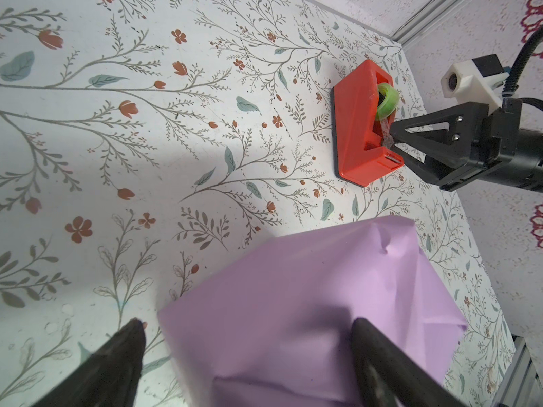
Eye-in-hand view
The depth at the lilac paper at (313, 299) is 9.9 centimetres.
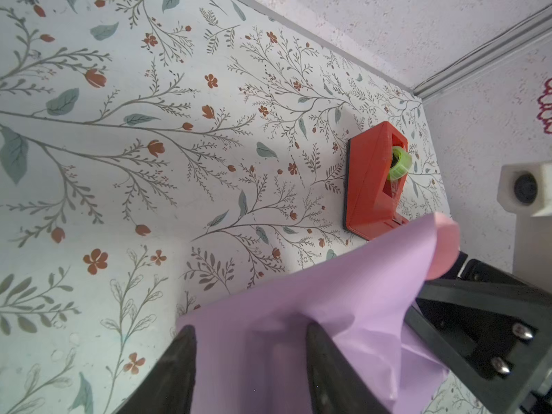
The depth at point (145, 355) is 17.6 centimetres.
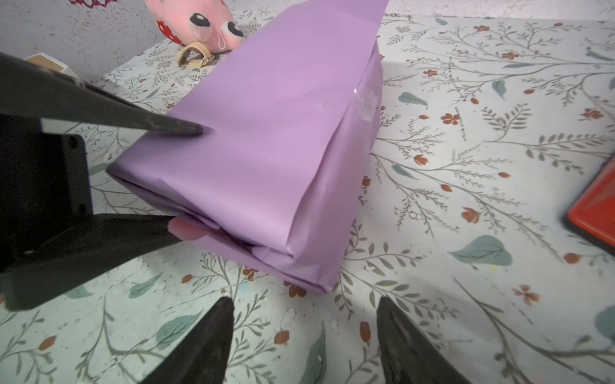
The depth at point (310, 71) is 14.4 centimetres.
